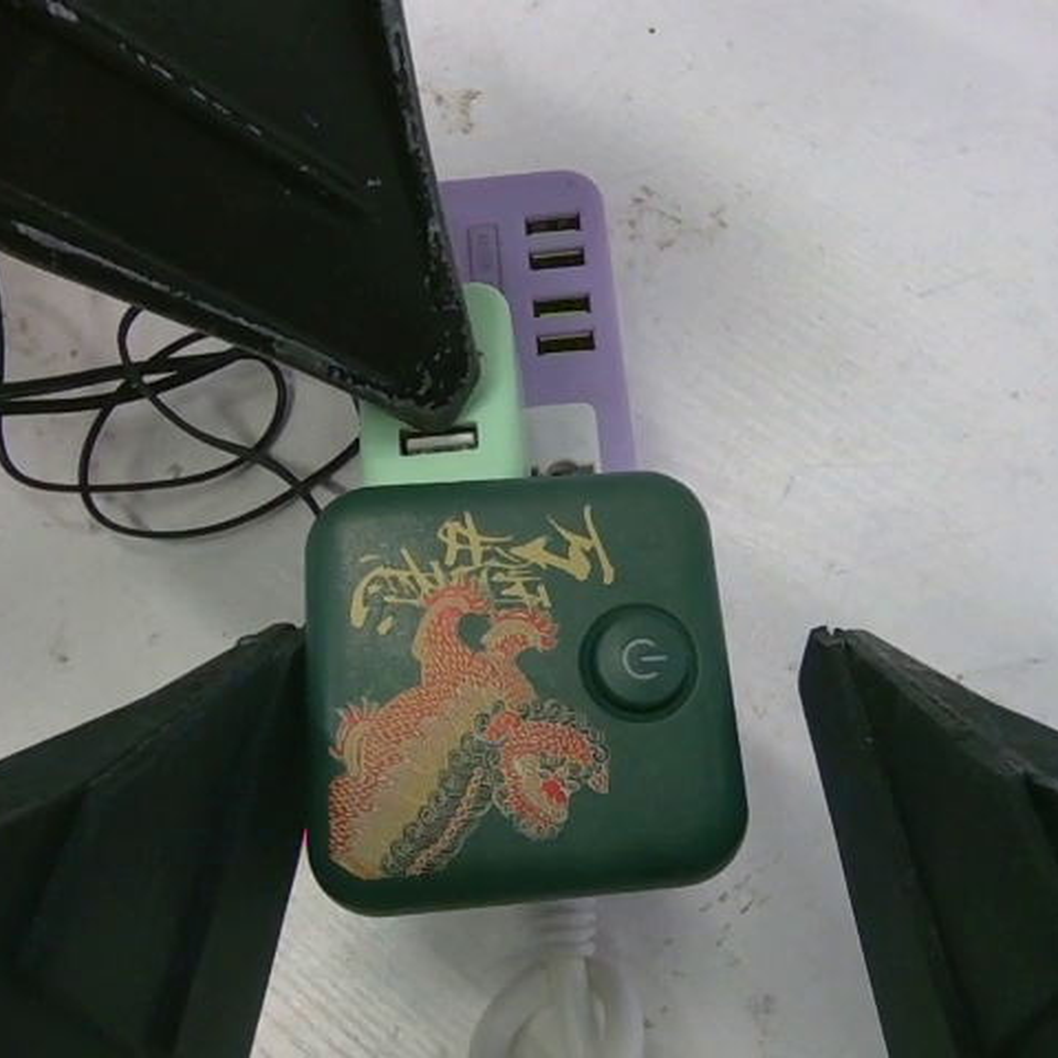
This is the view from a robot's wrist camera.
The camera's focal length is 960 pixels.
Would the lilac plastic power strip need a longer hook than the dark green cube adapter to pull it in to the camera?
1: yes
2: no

1

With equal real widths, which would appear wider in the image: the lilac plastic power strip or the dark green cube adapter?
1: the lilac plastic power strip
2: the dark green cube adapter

2

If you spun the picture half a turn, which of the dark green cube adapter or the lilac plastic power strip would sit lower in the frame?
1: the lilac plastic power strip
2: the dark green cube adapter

1

